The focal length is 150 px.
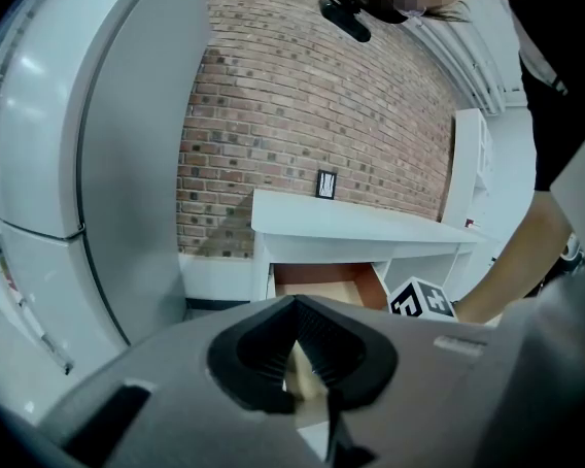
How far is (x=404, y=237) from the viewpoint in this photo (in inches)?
10.84

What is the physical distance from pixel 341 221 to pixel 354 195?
0.69 metres

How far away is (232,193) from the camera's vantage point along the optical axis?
28.52 inches

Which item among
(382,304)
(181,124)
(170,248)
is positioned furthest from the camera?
(170,248)

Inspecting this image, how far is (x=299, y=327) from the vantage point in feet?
0.35

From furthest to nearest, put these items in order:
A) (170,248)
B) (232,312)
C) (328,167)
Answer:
(328,167) → (170,248) → (232,312)

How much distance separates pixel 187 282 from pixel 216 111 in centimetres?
93.3

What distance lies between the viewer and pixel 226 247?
32.04 inches

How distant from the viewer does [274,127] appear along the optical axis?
0.66m

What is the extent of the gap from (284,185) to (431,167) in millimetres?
1327

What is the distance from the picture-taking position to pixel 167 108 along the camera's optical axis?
13.44 inches

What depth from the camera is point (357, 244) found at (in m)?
0.31

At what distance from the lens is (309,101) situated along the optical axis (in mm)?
646

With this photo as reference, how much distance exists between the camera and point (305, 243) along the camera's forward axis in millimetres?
279

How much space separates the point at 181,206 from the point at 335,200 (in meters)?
0.83

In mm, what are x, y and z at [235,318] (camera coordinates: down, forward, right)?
(46, 76, -30)

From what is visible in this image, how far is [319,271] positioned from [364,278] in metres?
0.14

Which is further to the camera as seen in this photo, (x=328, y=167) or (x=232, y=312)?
(x=328, y=167)

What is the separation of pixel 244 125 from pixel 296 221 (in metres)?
0.66

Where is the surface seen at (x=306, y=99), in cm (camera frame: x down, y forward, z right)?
(-69.6, 63.9, 7.6)

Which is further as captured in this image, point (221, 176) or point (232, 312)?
point (221, 176)

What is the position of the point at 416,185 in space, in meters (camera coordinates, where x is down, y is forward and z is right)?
(-0.379, 1.038, 1.017)

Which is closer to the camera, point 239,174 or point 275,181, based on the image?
point 239,174
